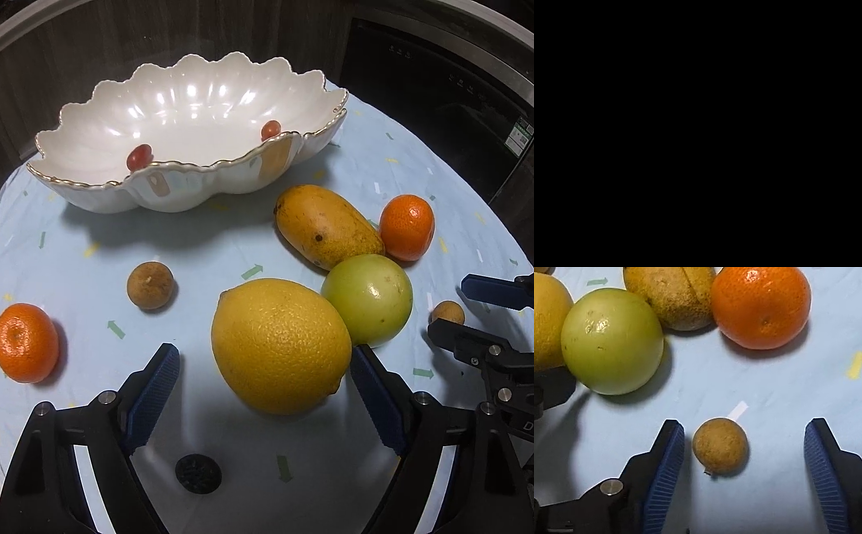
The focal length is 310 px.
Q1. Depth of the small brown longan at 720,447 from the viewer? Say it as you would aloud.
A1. One hundred eighteen millimetres

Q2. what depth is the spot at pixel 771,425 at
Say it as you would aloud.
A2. One hundred thirty-five millimetres

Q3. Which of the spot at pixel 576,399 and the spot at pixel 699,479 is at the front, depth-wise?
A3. The spot at pixel 699,479

